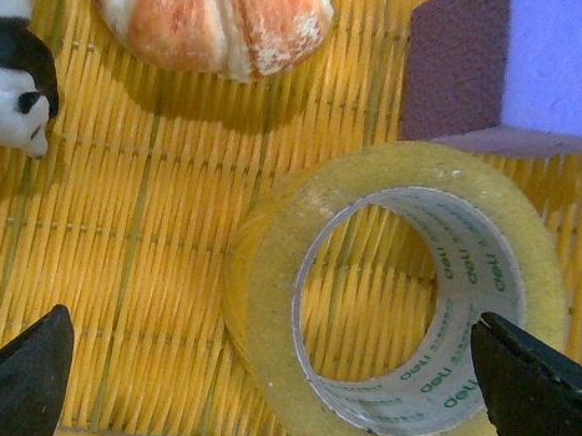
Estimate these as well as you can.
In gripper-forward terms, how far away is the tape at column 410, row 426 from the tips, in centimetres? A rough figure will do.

Looks like 3 cm.

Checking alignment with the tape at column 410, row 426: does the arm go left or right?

right

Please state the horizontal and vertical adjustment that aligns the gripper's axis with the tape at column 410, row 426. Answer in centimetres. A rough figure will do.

It's 5 cm right and 7 cm down.

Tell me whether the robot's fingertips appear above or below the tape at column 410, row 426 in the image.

The robot's fingertips appear above the tape at column 410, row 426 in the image.

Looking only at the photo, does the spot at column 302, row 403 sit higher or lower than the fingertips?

The spot at column 302, row 403 is lower in the photo.

